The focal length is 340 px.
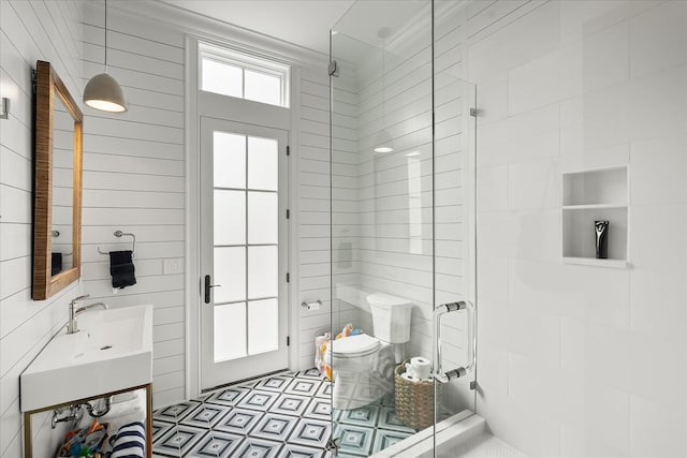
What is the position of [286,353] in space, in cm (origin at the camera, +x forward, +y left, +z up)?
(296, 50, -108)

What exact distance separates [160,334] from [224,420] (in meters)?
0.76

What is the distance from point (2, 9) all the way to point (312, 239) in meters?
2.28

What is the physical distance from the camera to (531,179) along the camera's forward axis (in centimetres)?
151

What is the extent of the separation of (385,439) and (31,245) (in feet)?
5.47

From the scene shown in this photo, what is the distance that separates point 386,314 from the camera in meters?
1.49

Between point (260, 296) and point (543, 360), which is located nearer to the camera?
point (543, 360)

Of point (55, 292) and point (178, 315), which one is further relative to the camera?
point (178, 315)

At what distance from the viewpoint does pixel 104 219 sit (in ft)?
7.45

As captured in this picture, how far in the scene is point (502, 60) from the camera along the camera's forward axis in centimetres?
162

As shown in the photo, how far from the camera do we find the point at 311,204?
10.0 feet

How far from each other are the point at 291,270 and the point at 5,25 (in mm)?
2209

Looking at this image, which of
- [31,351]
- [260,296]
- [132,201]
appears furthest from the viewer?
[260,296]

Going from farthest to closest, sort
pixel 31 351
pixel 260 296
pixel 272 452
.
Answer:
pixel 260 296, pixel 272 452, pixel 31 351

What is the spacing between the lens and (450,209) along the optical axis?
4.88 feet

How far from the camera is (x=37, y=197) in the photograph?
1.37 metres

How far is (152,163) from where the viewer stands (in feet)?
7.96

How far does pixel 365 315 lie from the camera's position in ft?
5.12

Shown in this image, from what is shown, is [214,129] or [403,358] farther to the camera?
[214,129]

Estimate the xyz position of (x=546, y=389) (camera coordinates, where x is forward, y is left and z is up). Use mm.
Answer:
(1479, -882, -698)

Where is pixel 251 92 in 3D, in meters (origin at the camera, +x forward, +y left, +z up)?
(2.88, 0.78, 1.15)

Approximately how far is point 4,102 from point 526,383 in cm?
227

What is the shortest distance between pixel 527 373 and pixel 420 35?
1.56 m
